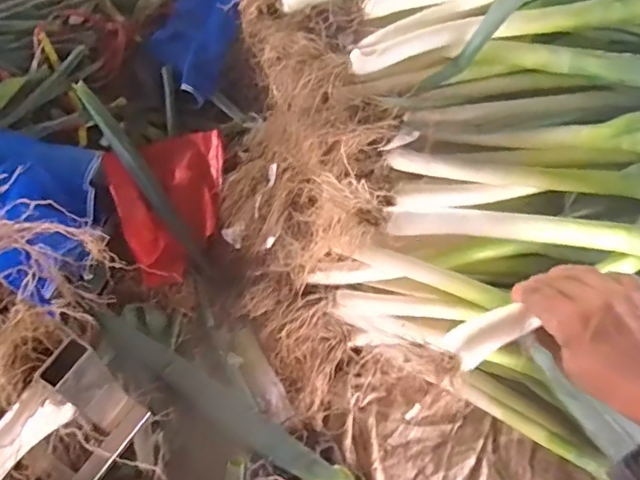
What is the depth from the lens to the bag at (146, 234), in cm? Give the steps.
Opposite edges: (165, 138), (164, 283)
Real span across the view: about 22.8 cm
Apparent span = sqrt((165 - 164)^2 + (283 - 138)^2) = 145 px
Focal length: about 550 px
Distance from the camera = focal length * real span / apparent span = 550 * 22.8 / 145 = 86.5 cm
